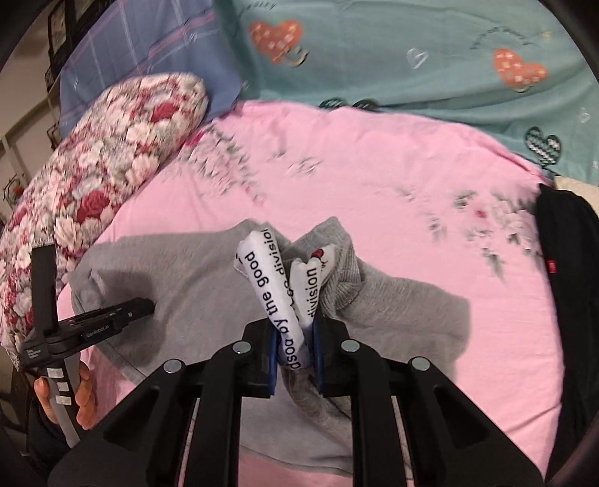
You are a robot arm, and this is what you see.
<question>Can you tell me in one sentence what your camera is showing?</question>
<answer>Black gripper jaws are pinching a grey garment with a white printed strip on a pink floral sheet, with a floral pillow on the left, a black cloth item on the right, and another gripper-like device held by a hand at the lower left.</answer>
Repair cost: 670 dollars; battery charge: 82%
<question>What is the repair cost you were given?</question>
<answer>670 dollars</answer>
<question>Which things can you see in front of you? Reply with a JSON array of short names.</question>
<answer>["grey garment", "pink floral sheet", "floral pillow", "teal fabric with hearts", "blue fabric", "black cloth item", "black gripper", "hand holding a black device"]</answer>
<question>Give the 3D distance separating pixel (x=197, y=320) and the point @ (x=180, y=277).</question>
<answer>approx. 5.9cm</answer>
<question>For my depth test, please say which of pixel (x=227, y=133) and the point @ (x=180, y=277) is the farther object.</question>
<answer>pixel (x=227, y=133)</answer>
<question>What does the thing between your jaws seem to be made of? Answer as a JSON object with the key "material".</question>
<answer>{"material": "fabric"}</answer>
